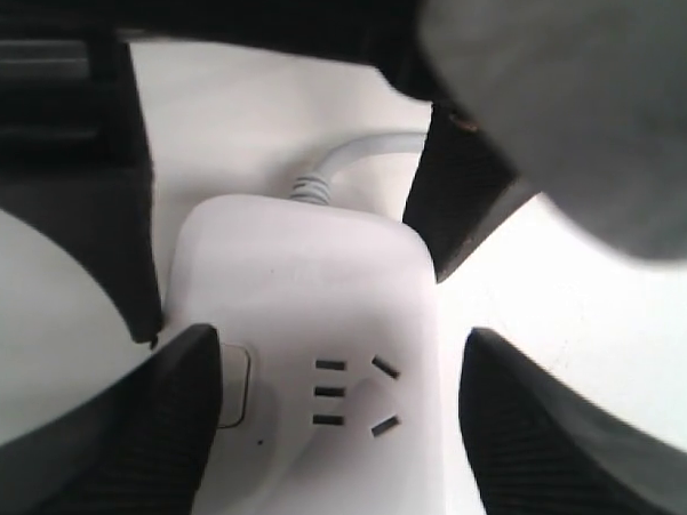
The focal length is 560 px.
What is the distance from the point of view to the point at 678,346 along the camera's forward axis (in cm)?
20.0

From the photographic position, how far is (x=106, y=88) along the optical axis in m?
0.08

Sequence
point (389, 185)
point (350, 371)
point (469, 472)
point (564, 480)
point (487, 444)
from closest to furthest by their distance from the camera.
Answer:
point (564, 480) < point (487, 444) < point (350, 371) < point (469, 472) < point (389, 185)

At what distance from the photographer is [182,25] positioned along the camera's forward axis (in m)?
0.07

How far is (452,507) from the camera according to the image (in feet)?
0.53

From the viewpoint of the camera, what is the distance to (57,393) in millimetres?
143

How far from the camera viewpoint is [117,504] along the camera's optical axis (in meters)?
0.07

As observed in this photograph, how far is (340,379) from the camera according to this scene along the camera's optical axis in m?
0.14

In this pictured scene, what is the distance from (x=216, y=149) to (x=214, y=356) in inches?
3.28

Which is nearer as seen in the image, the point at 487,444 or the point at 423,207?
the point at 487,444

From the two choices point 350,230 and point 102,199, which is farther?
point 350,230

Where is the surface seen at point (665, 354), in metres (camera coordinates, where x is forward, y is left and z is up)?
(0.198, -0.110, -0.033)

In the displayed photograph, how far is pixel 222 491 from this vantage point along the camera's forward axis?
120 millimetres

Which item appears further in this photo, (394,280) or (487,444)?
(394,280)

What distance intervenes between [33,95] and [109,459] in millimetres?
51

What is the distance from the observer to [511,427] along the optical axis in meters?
0.10

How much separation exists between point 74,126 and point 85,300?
0.271 feet

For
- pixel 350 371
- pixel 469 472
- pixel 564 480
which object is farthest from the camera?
pixel 469 472

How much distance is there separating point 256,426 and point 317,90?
11.7 cm

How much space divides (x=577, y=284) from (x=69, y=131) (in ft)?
0.56

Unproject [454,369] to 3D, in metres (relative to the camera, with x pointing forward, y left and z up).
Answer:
(0.175, -0.034, -0.034)

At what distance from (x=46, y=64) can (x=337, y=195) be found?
4.36 inches

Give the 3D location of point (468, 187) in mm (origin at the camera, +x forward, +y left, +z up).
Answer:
(137, -30, 17)
